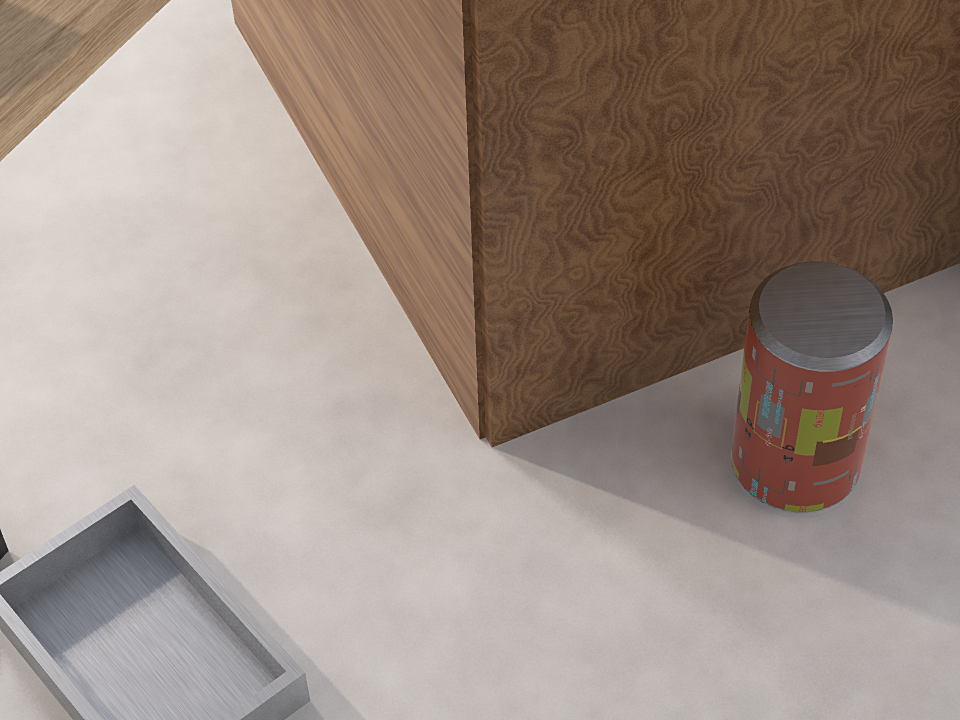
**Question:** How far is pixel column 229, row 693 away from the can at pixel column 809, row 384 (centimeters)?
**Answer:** about 30.7 cm

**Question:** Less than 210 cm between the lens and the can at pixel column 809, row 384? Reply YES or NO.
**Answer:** YES

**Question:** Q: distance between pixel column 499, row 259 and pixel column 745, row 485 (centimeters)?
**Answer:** about 18.5 cm

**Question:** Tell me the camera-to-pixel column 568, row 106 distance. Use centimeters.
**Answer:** about 84.2 cm

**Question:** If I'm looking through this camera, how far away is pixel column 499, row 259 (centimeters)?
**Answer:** about 89.7 cm

